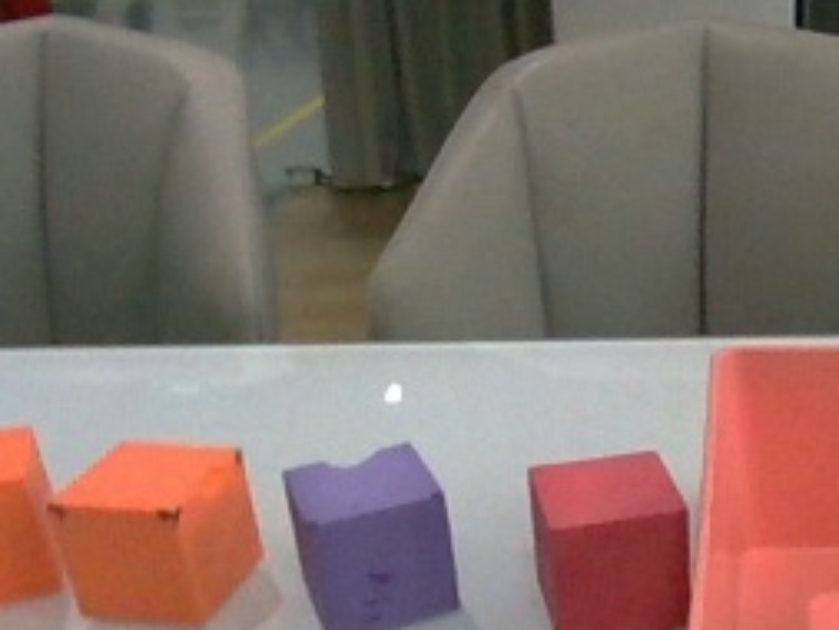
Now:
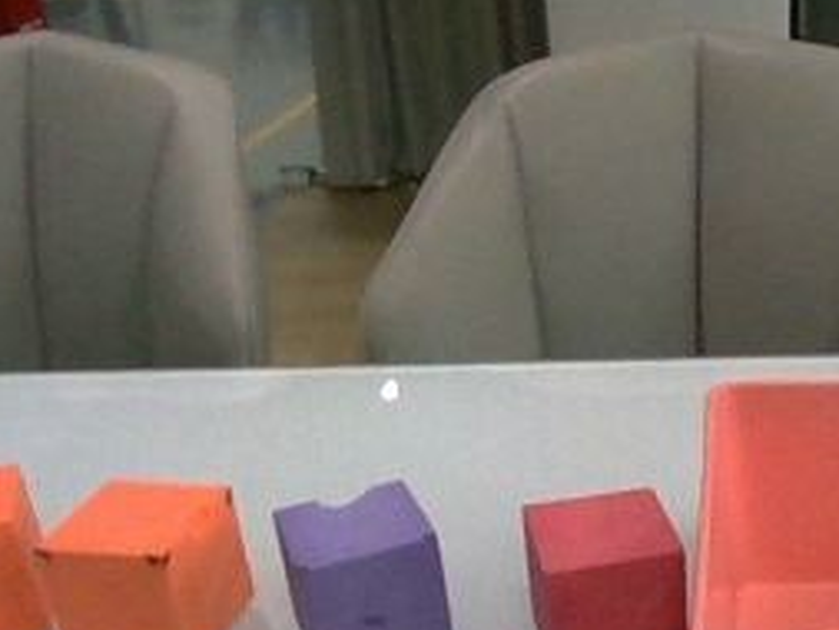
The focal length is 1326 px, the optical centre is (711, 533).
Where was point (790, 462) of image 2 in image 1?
[792, 427]
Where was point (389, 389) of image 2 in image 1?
[394, 369]
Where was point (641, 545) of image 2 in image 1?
[646, 504]
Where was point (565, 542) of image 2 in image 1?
[570, 500]
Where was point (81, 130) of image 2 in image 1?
[93, 113]
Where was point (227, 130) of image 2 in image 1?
[237, 115]
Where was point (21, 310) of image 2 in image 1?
[32, 290]
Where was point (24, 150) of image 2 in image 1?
[37, 133]
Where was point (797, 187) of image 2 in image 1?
[800, 173]
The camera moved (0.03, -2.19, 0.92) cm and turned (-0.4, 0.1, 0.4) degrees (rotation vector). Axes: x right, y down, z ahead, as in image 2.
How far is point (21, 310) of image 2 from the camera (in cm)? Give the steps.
Same point in image 1: (32, 290)
Lens distortion: small
With the camera's turn undone = (32, 290) rotated by (0.4, -0.1, -0.4) degrees = (26, 285)
Disparity in y = 285 - 310 = -25 px
Pixels from centre = 285 - 533 = -248 px
Depth = (focal length · move down - pixels from centre · move ahead) / disparity = (1326 · (-2.19) - (-248) · 0.92) / (-25) = (-2903.94 - (-228.16)) / (-25) = -2675.78 / (-25) = 107.0 cm
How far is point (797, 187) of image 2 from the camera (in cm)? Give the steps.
Same point in image 1: (800, 173)
Lens distortion: small
With the camera's turn undone = (800, 173) rotated by (0.4, -0.1, -0.4) degrees = (795, 162)
Disparity in y = 162 - 187 = -25 px
Pixels from centre = 162 - 533 = -371 px
Depth = (focal length · move down - pixels from centre · move ahead) / disparity = (1326 · (-2.19) - (-371) · 0.92) / (-25) = (-2903.94 - (-341.32)) / (-25) = -2562.62 / (-25) = 102.5 cm
